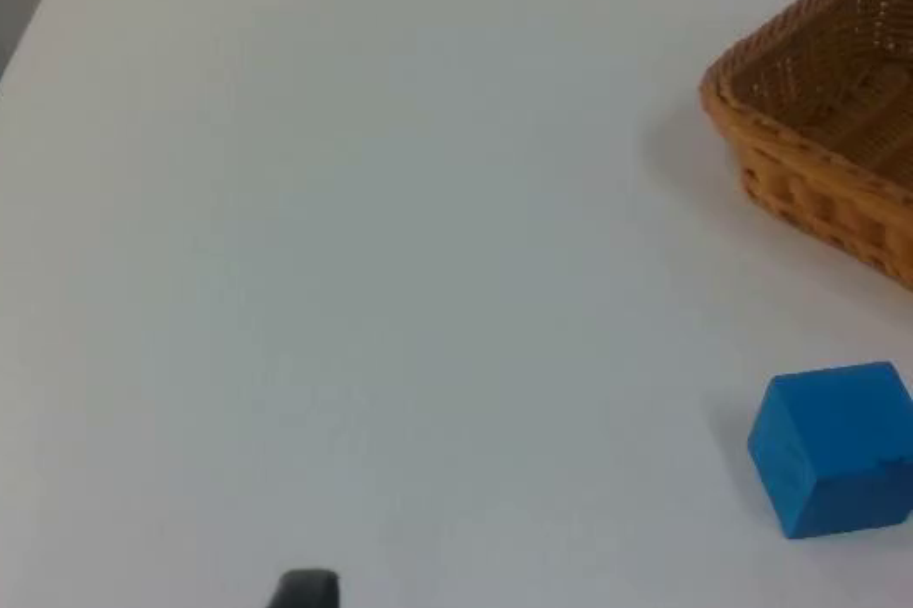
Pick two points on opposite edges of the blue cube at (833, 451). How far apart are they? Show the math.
Real span ≈ 6.6 cm
Opposite edges: (823, 371), (844, 532)
Span in pixels = √((844 - 823)² + (532 - 371)²) = 162 px
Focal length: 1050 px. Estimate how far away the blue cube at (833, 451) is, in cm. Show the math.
Distance = focal length · real span / span in pixels = 1050 · 6.6 / 162 = 42.8 cm
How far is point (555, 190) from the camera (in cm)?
57.8
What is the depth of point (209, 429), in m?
0.486
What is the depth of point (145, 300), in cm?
54.0
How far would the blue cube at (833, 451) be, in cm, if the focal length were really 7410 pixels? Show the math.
Distance = focal length · real span / span in pixels = 7410 · 6.6 / 162 = 301.9 cm
